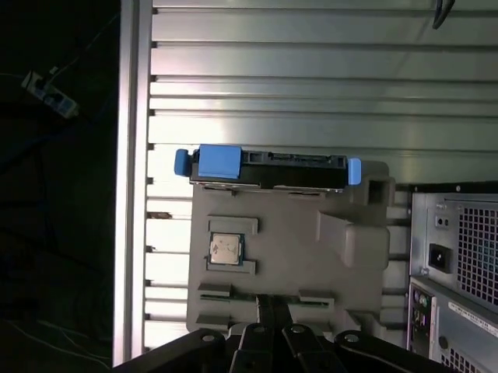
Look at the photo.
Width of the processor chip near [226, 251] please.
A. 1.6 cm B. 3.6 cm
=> B. 3.6 cm
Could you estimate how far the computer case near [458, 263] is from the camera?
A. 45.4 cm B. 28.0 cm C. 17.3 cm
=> B. 28.0 cm
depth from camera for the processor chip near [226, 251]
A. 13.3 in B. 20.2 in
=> A. 13.3 in
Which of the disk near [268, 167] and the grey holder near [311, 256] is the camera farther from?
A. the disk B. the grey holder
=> B. the grey holder
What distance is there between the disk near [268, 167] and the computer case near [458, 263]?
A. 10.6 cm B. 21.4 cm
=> B. 21.4 cm
